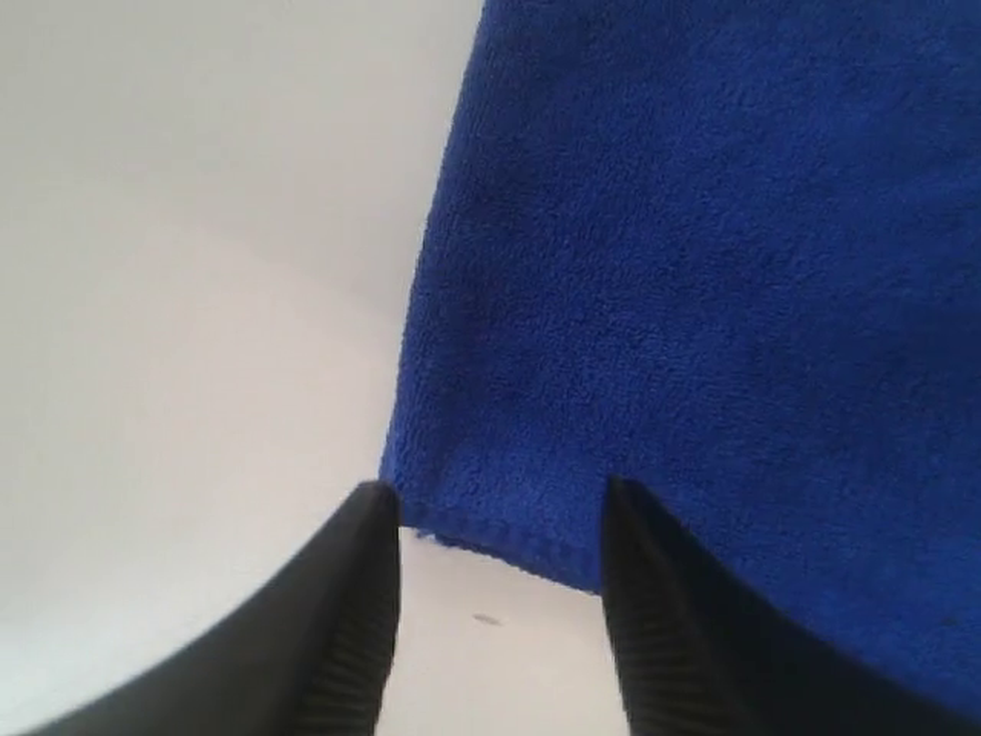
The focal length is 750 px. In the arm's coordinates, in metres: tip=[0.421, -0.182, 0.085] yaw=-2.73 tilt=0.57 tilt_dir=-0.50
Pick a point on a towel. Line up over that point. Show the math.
Towel: at (696, 284)
Going straight down, the gripper lands at: (594, 488)
Gap right in the picture: about 0.027 m
Gap up in the picture: about 0.044 m
Picture right, in the arm's axes = (cos(yaw), sin(yaw)) = (cos(-2.73), sin(-2.73)) = (-0.916, -0.400)
Picture up, in the arm's axes = (-sin(yaw), cos(yaw)) = (0.400, -0.916)
Move = gap right * picture right + gap up * picture up = 0.027 * (-0.916, -0.400) + 0.044 * (0.400, -0.916) = (-0.007, -0.051) m
Target = tip + move = (0.421, -0.182) + (-0.007, -0.051) = (0.414, -0.233) m
Distance to move = sqrt((-0.007)^2 + (-0.051)^2) = 0.051 m
Lined up before the move (within 0.02 m)? 0.051 >= 0.02, so no
